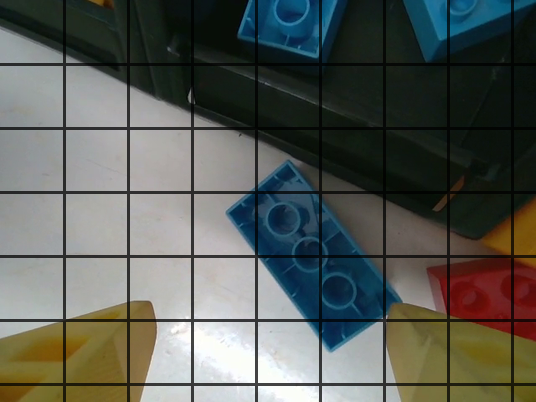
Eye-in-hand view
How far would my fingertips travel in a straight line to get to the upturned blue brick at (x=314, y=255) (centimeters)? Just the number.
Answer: 3.5
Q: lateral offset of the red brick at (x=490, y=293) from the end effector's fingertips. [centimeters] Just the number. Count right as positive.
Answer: 7.3
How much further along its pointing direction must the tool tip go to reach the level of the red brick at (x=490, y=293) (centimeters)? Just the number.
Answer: 1.5
